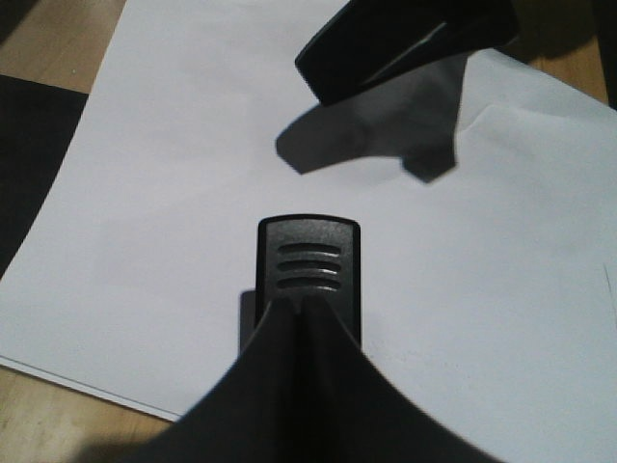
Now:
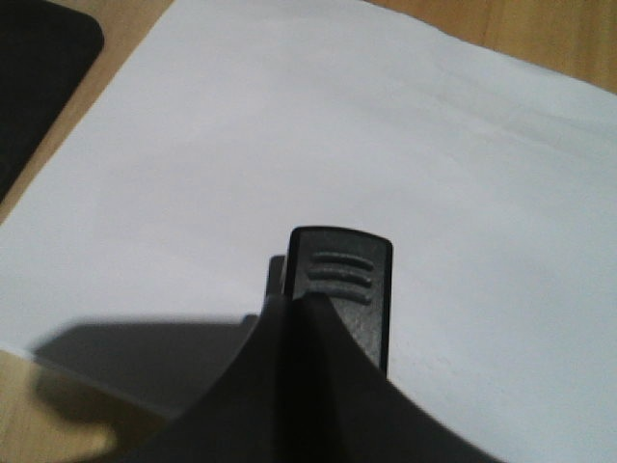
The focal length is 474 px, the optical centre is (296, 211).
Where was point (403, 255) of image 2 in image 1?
[371, 266]
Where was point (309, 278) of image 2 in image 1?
[280, 269]
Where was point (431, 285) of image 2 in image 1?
[397, 290]
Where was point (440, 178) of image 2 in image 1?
[397, 201]
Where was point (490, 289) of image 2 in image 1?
[449, 289]
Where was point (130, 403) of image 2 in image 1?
[138, 410]
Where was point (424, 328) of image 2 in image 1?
[395, 326]
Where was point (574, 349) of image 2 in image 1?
[529, 334]
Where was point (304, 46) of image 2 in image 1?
[274, 106]
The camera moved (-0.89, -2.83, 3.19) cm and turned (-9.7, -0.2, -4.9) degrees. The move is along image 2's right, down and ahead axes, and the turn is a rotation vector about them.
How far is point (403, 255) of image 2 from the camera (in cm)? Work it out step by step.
Same point in image 1: (371, 266)
Lens distortion: small
With the camera's turn undone = (371, 266) rotated by (9.7, 0.2, 4.9) degrees = (371, 192)
Disparity in y = 192 − 255 = -63 px
Pixels from centre = 192 − 211 = -19 px
Depth = (focal length × move down − pixels from centre × move ahead) ÷ disparity = (474 × (-2.83) − (-19) × 3.19) ÷ (-63) = (-1341.42 − (-60.61)) ÷ (-63) = -1280.81 ÷ (-63) = 20.3 cm
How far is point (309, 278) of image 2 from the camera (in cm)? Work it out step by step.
Same point in image 1: (280, 269)
Lens distortion: small
With the camera's turn undone = (280, 269) rotated by (9.7, 0.2, 4.9) degrees = (280, 187)
Disparity in y = 187 − 278 = -91 px
Pixels from centre = 187 − 211 = -24 px
Depth = (focal length × move down − pixels from centre × move ahead) ÷ disparity = (474 × (-2.83) − (-24) × 3.19) ÷ (-91) = (-1341.42 − (-76.56)) ÷ (-91) = -1264.86 ÷ (-91) = 13.9 cm
